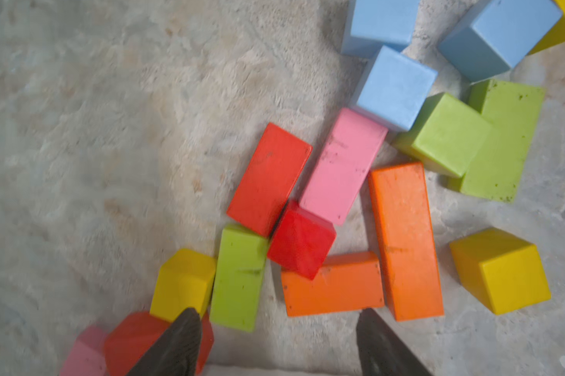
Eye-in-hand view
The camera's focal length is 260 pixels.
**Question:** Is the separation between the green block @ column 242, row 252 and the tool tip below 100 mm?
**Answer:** yes

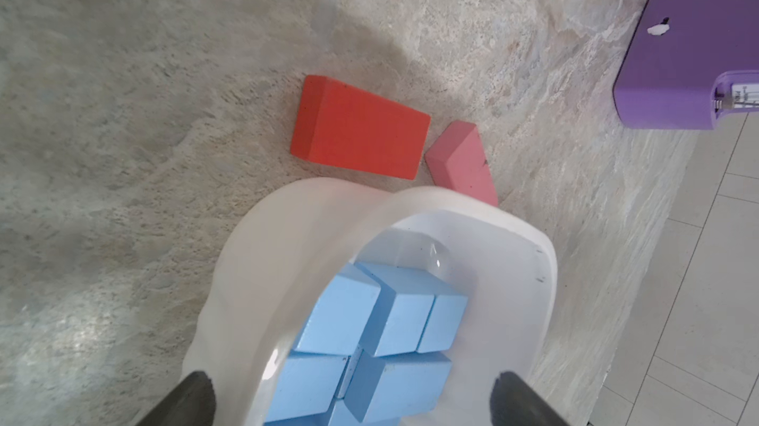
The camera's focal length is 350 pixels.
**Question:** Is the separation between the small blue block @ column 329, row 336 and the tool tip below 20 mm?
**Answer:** no

